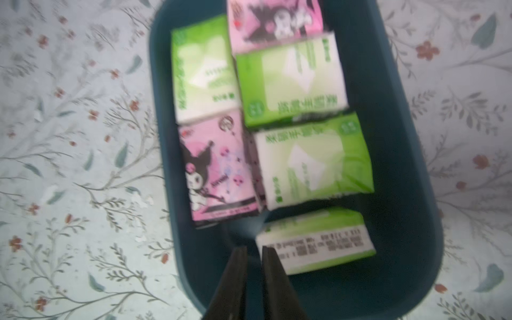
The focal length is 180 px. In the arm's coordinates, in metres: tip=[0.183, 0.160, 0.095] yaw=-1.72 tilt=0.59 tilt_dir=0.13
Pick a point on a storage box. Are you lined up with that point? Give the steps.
Storage box: at (401, 137)
Spot straight below the gripper: (264, 235)
Error right in the picture ≈ 0.087 m
Error up in the picture ≈ 0.064 m
Picture right, in the arm's axes = (cos(yaw), sin(yaw)) = (cos(-1.72), sin(-1.72)) = (-0.149, -0.989)
Picture up, in the arm's axes = (-sin(yaw), cos(yaw)) = (0.989, -0.149)
Move = error right × picture right + error up × picture up = 0.087 × (-0.149, -0.989) + 0.064 × (0.989, -0.149) = (0.050, -0.096) m
Goal = tip + move = (0.183, 0.160) + (0.050, -0.096) = (0.233, 0.064) m
Distance to move = √(0.050² + (-0.096)²) = 0.108 m
Lined up (within 0.02 m)? 0.108 ≥ 0.02, so no
